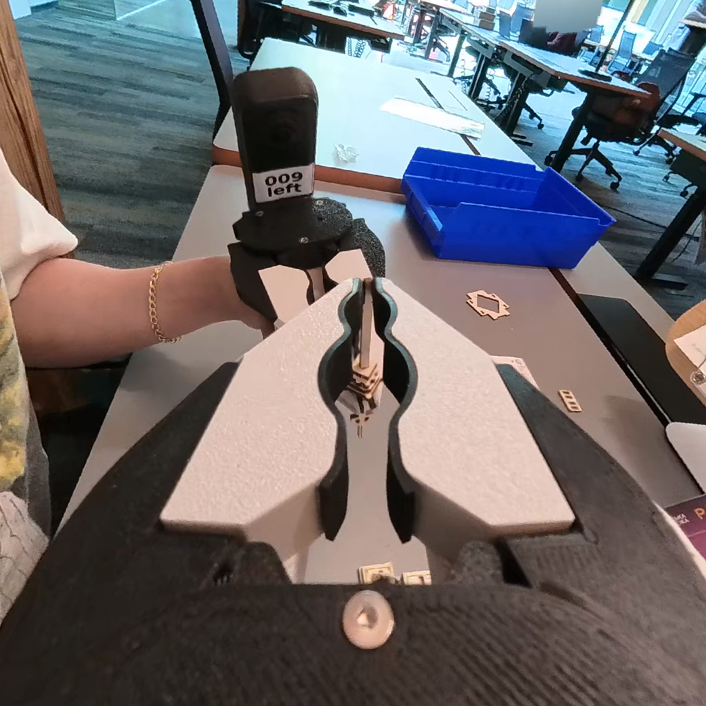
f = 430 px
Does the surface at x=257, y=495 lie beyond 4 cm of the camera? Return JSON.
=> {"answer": true}
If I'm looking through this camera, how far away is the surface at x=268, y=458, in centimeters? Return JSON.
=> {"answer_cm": 7.5}
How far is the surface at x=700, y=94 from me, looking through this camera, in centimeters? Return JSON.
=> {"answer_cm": 405.2}
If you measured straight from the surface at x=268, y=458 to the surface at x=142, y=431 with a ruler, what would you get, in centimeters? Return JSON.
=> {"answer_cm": 32.8}
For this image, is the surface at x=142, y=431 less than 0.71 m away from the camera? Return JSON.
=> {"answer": true}
